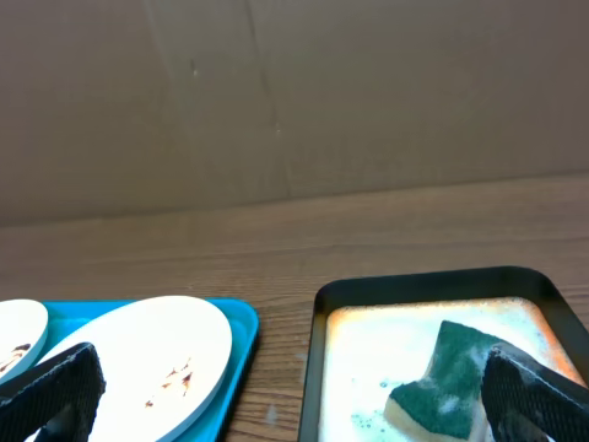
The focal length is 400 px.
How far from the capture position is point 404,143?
582mm

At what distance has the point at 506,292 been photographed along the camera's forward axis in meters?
0.34

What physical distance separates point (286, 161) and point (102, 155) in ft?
1.08

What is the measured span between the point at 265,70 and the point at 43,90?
387 mm

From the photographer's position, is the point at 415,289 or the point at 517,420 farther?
the point at 415,289

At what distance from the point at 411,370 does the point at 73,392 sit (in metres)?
0.26

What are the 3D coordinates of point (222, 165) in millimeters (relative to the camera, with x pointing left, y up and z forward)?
(118, 91, 651)

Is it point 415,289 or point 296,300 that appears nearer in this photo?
point 415,289

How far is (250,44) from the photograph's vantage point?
1.812 feet

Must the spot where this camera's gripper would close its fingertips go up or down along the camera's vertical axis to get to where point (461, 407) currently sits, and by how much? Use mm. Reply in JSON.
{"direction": "down", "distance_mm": 78}

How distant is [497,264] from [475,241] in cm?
5.0

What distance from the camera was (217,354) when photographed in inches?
13.58

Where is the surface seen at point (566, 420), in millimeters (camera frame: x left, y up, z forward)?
(-45, -33, 66)

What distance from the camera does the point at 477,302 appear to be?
1.118 ft

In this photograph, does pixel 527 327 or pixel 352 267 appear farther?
pixel 352 267

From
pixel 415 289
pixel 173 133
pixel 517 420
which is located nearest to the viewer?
pixel 517 420

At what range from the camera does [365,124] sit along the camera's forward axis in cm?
57.9

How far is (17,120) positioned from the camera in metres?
0.70

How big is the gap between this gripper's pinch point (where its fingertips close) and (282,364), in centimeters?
26.2

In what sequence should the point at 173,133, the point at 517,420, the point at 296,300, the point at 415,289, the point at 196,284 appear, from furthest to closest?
the point at 173,133, the point at 196,284, the point at 296,300, the point at 415,289, the point at 517,420

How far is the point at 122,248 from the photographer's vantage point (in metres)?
0.61

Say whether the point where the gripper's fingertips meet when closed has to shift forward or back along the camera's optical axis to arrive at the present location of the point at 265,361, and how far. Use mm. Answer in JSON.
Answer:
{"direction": "forward", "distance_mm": 253}

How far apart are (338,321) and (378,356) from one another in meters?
0.05

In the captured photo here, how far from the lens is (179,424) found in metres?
0.28

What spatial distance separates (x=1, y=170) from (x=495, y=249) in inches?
34.28

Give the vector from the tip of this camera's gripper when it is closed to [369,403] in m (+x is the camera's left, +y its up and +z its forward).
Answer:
(-0.054, -0.092, 0.182)

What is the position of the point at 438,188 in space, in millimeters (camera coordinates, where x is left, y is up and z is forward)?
(-215, 49, 596)
